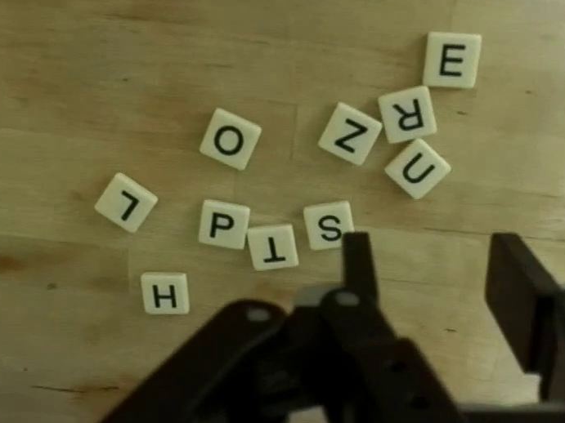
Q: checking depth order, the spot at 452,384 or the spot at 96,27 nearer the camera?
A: spot at 96,27
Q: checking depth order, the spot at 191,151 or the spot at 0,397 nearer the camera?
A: spot at 191,151
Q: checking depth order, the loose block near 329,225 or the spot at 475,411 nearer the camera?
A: spot at 475,411
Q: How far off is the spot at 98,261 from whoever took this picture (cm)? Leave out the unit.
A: 25.7
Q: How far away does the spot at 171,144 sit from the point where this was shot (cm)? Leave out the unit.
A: 23.4
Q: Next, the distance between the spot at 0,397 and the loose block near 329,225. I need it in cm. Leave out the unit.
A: 17.8
